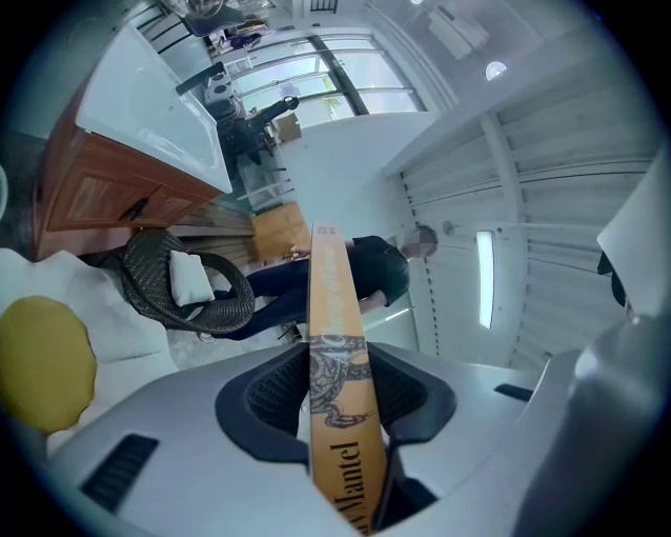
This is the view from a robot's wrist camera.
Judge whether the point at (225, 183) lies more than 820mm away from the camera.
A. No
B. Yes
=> A. No
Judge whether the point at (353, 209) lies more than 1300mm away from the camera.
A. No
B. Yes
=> B. Yes
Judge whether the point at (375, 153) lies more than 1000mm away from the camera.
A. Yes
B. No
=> A. Yes
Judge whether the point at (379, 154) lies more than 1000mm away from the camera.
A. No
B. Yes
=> B. Yes
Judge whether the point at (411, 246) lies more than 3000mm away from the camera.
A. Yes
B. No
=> B. No
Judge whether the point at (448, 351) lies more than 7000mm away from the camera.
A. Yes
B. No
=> B. No
